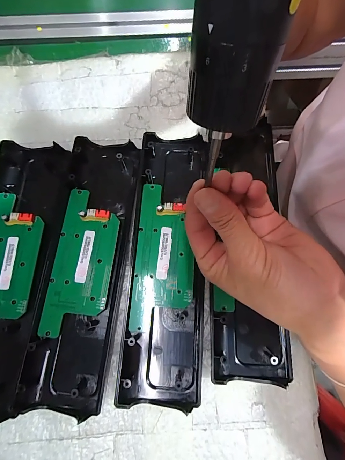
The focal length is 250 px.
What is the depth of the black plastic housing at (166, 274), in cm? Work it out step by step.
Endpoints: (176, 140), (157, 405)
Physical size ~ 25.2 cm
Size in the image = sqrt((176 - 157)**2 + (405 - 140)**2) = 266 px
Distance from the camera = focal length * physical size / size in the image = 250 * 25.2 / 266 = 23.7 cm
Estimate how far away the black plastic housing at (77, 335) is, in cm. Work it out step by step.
Endpoints: (106, 145), (56, 411)
Physical size ~ 25.6 cm
Size in the image = sqrt((106 - 56)**2 + (411 - 145)**2) = 271 px
Distance from the camera = focal length * physical size / size in the image = 250 * 25.6 / 271 = 23.6 cm
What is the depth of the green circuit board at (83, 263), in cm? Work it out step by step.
Endpoints: (87, 190), (52, 338)
Physical size ~ 14.3 cm
Size in the image = sqrt((87 - 52)**2 + (338 - 190)**2) = 152 px
Distance from the camera = focal length * physical size / size in the image = 250 * 14.3 / 152 = 23.5 cm
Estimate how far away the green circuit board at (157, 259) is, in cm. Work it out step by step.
Endpoints: (158, 184), (143, 332)
Physical size ~ 14.1 cm
Size in the image = sqrt((158 - 143)**2 + (332 - 184)**2) = 149 px
Distance from the camera = focal length * physical size / size in the image = 250 * 14.1 / 149 = 23.7 cm
